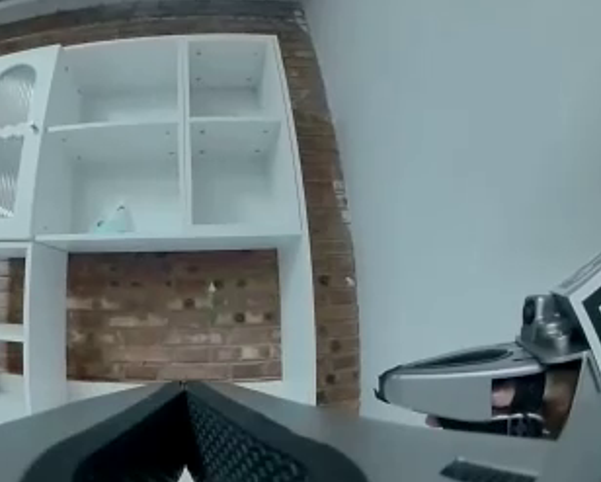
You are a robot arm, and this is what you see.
Point (186, 45) has a depth from the camera of 748 mm.
From where the picture was taken, point (47, 266) is about 589 mm away.
Checking point (36, 137) against point (283, 57), the one with less depth is point (36, 137).
By my estimate, point (250, 84) is 1021 mm from the camera.
Measured in 3D, the distance from point (47, 266) to point (283, 57) is 1279 mm.
Weighing point (319, 424) against point (139, 106) for camera distance, the nearer is point (319, 424).
In the real scene, point (319, 424) and point (139, 106) are separated by 1120 mm, point to point.
